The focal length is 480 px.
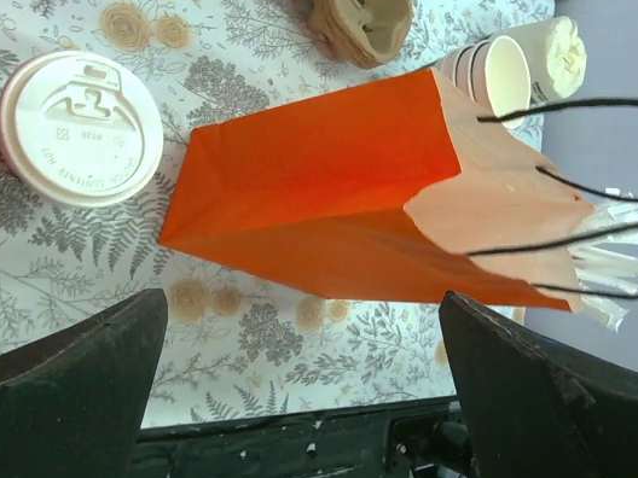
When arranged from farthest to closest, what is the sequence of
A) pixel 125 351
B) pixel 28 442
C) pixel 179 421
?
1. pixel 179 421
2. pixel 125 351
3. pixel 28 442

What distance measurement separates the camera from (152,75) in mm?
402

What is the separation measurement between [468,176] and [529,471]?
0.171 metres

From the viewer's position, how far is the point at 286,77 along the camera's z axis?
49.3 cm

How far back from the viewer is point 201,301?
0.436 m

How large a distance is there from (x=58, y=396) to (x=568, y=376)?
0.091m

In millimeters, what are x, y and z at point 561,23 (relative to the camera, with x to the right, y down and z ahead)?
(318, -283, 626)

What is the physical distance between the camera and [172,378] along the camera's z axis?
41.9 centimetres

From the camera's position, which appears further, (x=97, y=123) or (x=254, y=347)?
(x=254, y=347)

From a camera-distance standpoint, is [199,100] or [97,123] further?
[199,100]

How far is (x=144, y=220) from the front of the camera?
15.76 inches

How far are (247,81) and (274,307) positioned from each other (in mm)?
227

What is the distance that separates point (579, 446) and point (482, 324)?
0.140ft

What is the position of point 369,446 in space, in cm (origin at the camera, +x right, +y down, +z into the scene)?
(6.3, 25.9, 58.7)

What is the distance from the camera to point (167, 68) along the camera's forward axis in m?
0.410

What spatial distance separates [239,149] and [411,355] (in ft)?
1.334

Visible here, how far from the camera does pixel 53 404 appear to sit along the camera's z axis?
0.083 meters

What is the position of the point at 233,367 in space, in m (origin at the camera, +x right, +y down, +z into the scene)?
(-0.083, 0.126, 0.459)

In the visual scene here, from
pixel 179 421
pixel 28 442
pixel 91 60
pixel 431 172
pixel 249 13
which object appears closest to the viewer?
pixel 28 442

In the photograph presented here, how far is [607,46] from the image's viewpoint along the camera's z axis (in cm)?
83.6

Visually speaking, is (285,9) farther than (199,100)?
Yes

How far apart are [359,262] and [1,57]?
293mm

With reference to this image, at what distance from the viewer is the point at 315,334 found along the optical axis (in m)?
0.527
